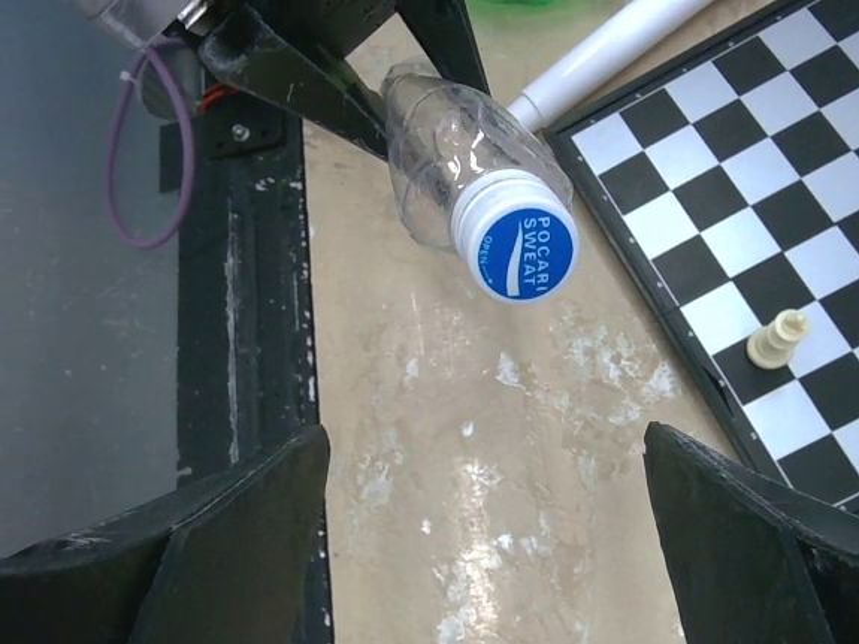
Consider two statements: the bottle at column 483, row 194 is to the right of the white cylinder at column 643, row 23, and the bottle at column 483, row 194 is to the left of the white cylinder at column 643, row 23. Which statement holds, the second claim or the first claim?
the second claim

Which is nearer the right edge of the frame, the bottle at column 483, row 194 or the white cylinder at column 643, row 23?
the white cylinder

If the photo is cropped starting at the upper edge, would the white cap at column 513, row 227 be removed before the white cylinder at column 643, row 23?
no

